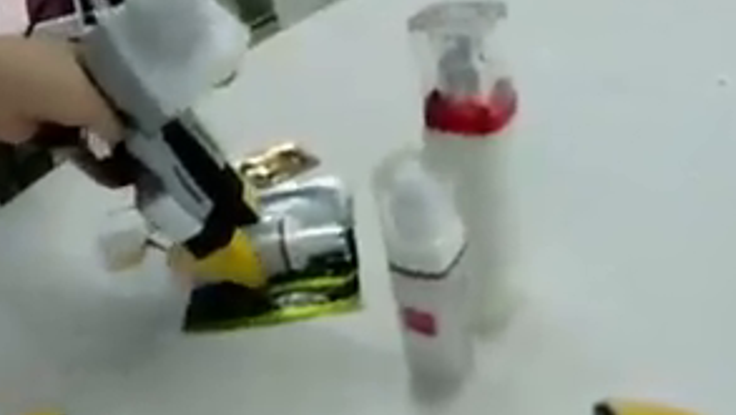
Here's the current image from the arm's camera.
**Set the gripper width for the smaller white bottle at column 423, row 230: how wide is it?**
31 millimetres

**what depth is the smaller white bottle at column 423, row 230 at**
199 millimetres

